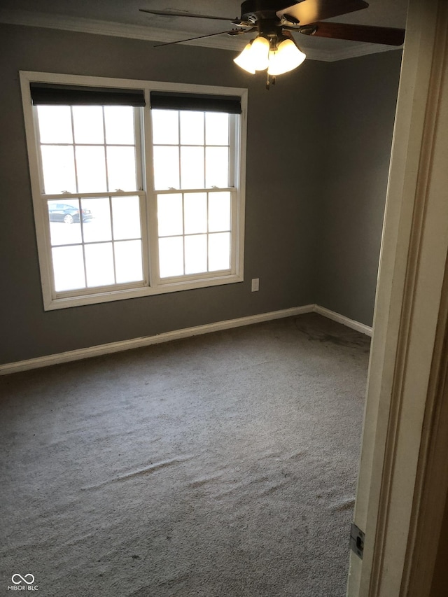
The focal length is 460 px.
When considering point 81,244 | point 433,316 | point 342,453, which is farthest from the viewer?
point 81,244

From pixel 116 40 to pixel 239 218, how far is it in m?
1.73

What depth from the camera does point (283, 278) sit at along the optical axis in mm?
4766

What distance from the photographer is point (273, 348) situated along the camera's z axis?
4.14 m

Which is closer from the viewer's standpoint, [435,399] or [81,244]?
[435,399]

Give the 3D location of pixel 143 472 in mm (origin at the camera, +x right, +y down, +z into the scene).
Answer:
(-446, 966, 2574)

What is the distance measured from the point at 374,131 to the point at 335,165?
55 centimetres

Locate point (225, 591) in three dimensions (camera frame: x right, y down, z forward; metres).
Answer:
(0.00, 1.20, 1.90)

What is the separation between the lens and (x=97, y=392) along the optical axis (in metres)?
3.39

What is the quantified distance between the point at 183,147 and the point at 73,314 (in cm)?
167

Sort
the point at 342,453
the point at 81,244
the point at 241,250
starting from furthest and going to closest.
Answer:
the point at 241,250
the point at 81,244
the point at 342,453

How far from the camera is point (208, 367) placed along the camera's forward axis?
3.76 metres

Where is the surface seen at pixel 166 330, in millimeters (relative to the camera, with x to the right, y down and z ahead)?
(-522, 294, 4230)

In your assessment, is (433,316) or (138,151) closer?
(433,316)

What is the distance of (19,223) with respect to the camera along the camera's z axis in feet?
11.2

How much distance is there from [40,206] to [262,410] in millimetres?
2201

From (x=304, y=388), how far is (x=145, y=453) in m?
1.32

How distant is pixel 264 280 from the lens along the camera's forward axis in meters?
4.65

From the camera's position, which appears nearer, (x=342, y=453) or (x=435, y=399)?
(x=435, y=399)

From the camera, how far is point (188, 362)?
3.84 m

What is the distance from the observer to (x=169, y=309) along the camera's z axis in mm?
4191

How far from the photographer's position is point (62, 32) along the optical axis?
322 cm

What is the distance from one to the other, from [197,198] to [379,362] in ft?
11.3
